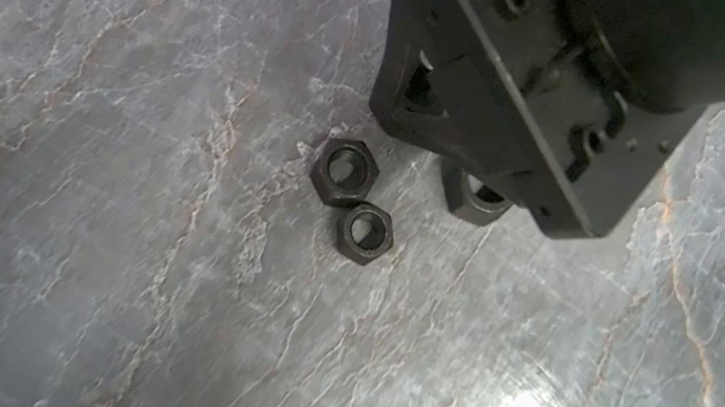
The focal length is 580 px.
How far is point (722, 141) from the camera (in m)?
0.254
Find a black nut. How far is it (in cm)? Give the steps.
Pixel: (345, 168)
Edges: (325, 204), (364, 143)
Size in pixels = sqrt((364 - 325)^2 + (204 - 143)^2) = 72 px
Physical size: about 2.4 cm
Distance from the camera = focal length * physical size / size in pixels = 580 * 2.4 / 72 = 19.3 cm
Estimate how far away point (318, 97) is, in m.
0.216
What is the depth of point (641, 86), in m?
0.110
